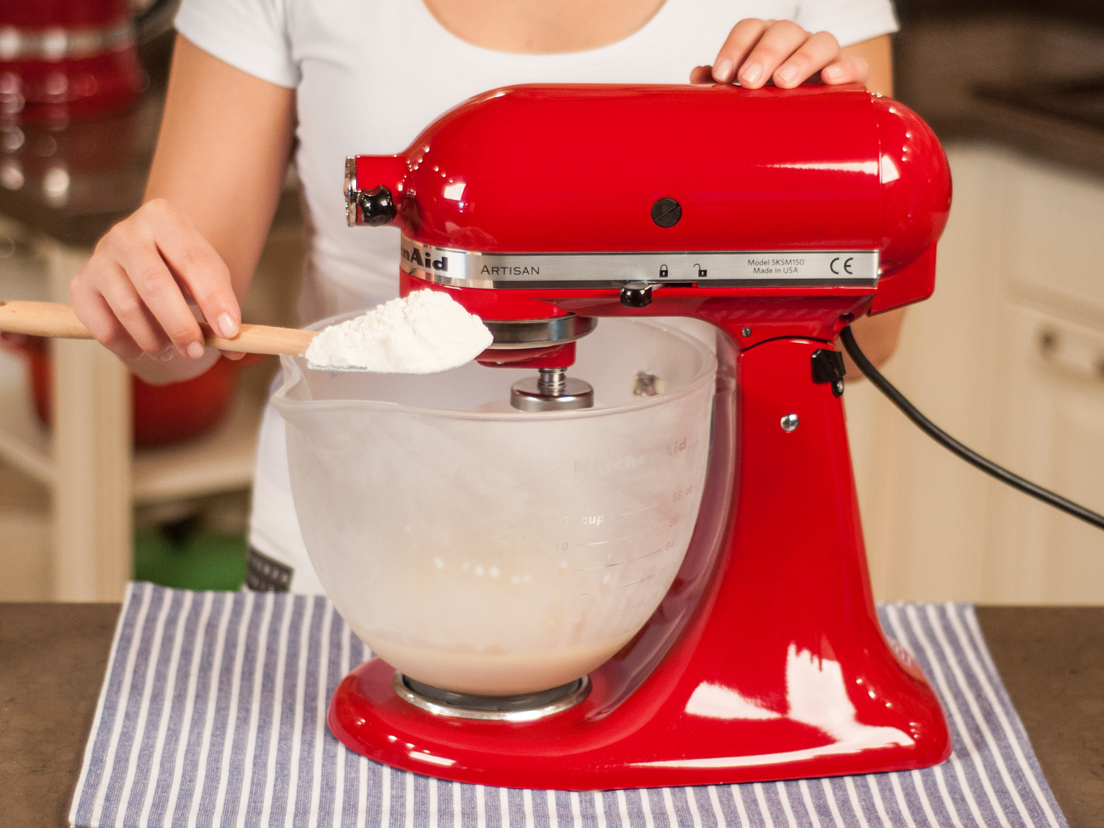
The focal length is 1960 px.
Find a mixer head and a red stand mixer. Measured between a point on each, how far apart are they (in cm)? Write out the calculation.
Mixer head: pixel (663, 213), depth ≈ 99.3 cm
Red stand mixer: pixel (776, 449), depth ≈ 107.6 cm
Gap in the image plane ≈ 13.8 cm
Depth gap = 107.6 − 99.3 = 8.3 cm
Distance = √(gap in the image plane² + depth gap²) = √(13.8² + 8.3²) = 16.1 cm
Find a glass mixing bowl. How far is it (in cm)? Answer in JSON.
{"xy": [501, 504], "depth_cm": 99.6}
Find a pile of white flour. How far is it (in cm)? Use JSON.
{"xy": [403, 337], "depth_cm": 97.3}
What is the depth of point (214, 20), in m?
1.305
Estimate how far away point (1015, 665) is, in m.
1.187
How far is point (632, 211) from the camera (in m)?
0.992
